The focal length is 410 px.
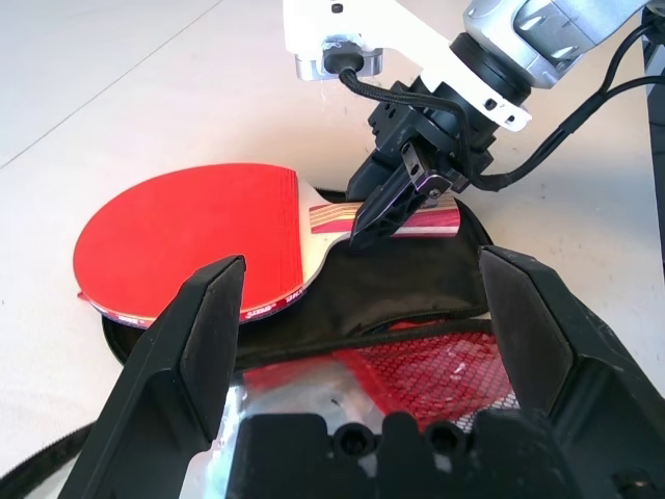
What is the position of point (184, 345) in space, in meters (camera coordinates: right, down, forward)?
(-0.031, 0.019, 0.084)

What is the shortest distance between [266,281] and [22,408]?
165 mm

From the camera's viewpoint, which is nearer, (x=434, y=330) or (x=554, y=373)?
(x=554, y=373)

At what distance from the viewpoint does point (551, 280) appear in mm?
98

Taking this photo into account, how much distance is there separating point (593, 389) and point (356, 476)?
50mm

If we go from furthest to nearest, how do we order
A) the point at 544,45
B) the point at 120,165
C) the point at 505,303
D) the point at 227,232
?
the point at 120,165 → the point at 227,232 → the point at 544,45 → the point at 505,303

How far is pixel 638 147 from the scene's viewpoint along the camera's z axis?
14.22 inches

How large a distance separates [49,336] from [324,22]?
26.5 centimetres

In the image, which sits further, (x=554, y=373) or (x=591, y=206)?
(x=591, y=206)

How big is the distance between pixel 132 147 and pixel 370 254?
0.899ft

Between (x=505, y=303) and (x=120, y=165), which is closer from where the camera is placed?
(x=505, y=303)

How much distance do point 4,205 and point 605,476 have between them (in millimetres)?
455

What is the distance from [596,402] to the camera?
0.253ft

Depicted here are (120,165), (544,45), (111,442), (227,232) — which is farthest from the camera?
(120,165)

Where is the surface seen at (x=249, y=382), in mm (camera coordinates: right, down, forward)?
(-48, 76, 237)

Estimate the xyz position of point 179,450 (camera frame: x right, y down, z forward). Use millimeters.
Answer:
(-33, 42, 86)

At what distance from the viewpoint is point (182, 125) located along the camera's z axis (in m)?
0.43

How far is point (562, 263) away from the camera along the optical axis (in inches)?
11.37

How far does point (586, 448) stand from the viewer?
78mm

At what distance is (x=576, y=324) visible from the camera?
84 mm

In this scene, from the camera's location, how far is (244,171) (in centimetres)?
32.5

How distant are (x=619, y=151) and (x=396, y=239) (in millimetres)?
228

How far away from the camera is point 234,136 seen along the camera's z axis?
40.9 cm
